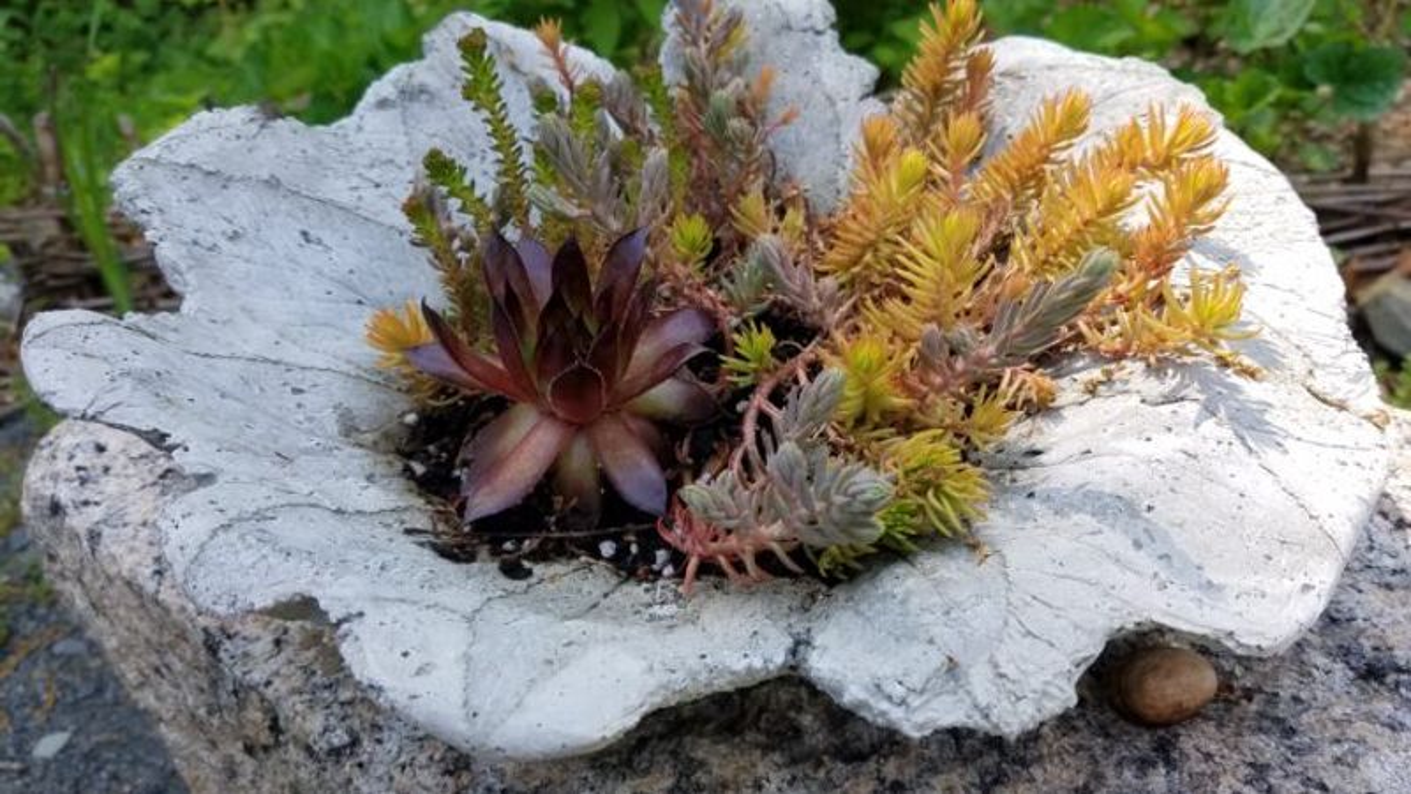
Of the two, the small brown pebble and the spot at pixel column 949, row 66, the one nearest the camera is the small brown pebble.
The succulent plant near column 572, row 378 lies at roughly 0.585m from the camera.
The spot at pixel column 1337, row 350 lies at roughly 0.605m from the camera.
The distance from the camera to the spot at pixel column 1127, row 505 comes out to 0.548m.
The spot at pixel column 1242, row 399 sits 0.584m from the camera.
